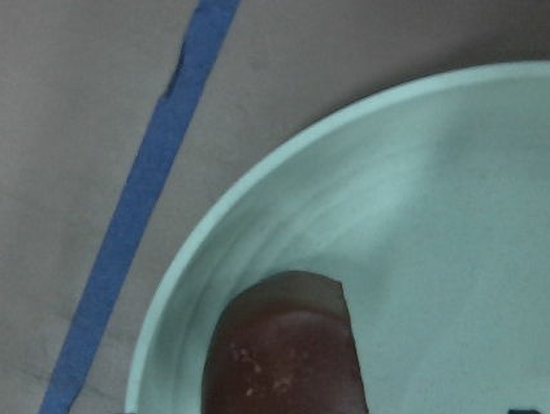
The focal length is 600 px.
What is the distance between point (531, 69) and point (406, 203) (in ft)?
0.154

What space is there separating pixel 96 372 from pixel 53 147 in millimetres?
69

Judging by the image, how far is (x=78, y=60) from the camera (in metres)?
0.163

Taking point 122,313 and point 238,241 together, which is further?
point 122,313

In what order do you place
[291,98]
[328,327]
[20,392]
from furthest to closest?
[20,392]
[291,98]
[328,327]

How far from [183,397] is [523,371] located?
9.6cm

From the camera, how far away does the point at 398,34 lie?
0.154 metres

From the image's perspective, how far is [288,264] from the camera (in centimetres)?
16.6

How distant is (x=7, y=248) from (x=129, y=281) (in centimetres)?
3.8

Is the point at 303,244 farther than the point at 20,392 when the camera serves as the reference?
No

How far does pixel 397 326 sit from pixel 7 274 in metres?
0.115

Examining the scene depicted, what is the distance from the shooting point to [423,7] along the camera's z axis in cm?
15.3

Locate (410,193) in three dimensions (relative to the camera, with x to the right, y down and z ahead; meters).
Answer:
(0.036, -0.004, 0.160)

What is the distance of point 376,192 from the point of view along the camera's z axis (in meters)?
0.159

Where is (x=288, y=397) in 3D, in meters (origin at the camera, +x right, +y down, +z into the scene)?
(0.003, 0.043, 0.136)

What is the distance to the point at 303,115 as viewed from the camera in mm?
161

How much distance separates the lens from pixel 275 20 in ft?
0.513

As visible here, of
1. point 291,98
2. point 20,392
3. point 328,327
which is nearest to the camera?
point 328,327

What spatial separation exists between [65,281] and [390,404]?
102 mm

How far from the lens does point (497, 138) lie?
0.150 m

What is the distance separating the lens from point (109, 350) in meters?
0.181

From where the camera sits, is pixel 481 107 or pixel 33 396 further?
pixel 33 396

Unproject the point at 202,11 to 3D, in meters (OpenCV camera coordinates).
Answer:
(-0.019, -0.051, 0.157)
